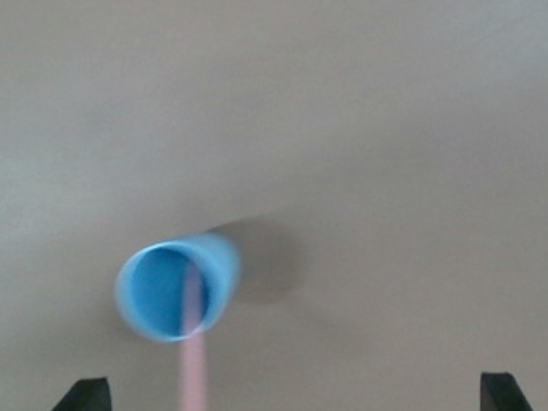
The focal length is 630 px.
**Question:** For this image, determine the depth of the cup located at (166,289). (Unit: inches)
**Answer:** Somewhere near 22.8 inches.

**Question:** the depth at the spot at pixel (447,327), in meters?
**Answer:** Estimated at 0.573 meters.

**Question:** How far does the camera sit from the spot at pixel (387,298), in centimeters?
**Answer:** The camera is 58.0 centimeters from the spot at pixel (387,298).

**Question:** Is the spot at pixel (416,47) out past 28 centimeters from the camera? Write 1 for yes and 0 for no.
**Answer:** 1

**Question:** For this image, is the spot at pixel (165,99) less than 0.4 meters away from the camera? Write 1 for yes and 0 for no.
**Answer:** 0

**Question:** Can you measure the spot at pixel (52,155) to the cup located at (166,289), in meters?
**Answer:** Somewhere around 0.175 meters.

